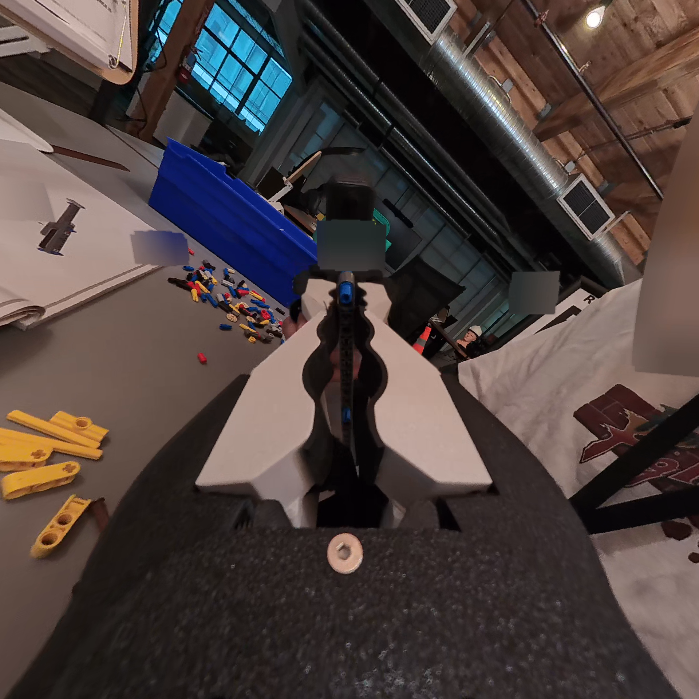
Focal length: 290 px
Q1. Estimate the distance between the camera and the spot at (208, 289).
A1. Close to 37 centimeters.

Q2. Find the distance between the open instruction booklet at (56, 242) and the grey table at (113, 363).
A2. Close to 14 centimeters.

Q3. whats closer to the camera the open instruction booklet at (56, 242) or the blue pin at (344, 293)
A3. The closer one is the blue pin.

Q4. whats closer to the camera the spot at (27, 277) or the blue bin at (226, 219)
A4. The spot at (27, 277).

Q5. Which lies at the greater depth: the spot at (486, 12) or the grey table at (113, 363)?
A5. I'd go with the spot at (486, 12).

